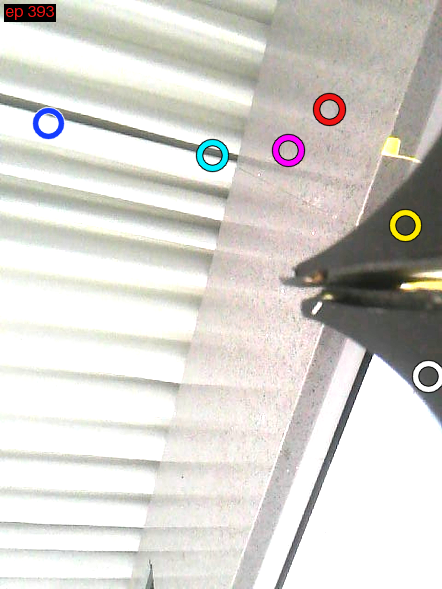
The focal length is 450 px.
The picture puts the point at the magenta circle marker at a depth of 81cm.
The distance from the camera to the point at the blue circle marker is 102cm.
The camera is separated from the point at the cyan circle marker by 115cm.
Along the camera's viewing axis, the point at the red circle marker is 69cm out.
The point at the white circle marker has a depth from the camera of 6cm.
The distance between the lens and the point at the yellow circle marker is 7cm.
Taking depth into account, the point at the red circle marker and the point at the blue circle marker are 64cm apart.
